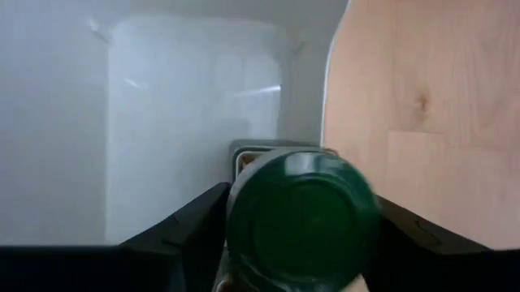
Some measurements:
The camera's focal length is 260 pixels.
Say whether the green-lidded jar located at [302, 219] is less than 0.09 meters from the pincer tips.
yes
